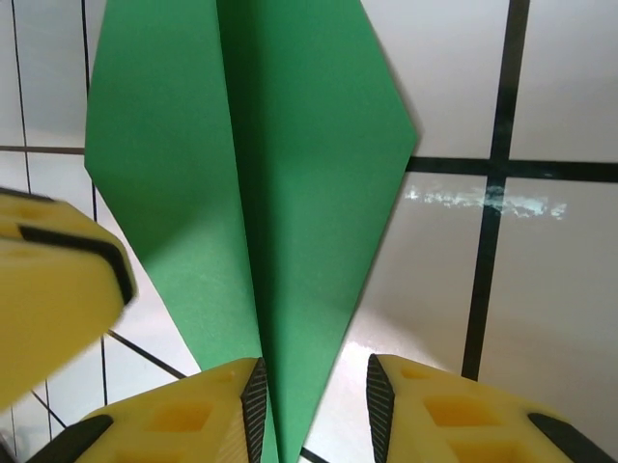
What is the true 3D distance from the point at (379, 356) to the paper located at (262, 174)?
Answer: 2.7 inches
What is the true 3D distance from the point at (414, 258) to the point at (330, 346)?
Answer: 1.6 inches
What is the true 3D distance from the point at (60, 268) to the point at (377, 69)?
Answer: 3.4 inches
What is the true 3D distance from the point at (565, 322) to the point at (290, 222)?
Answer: 3.0 inches
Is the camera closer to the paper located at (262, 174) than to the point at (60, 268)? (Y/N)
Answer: N
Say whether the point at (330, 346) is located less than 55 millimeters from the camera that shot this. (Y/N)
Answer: N
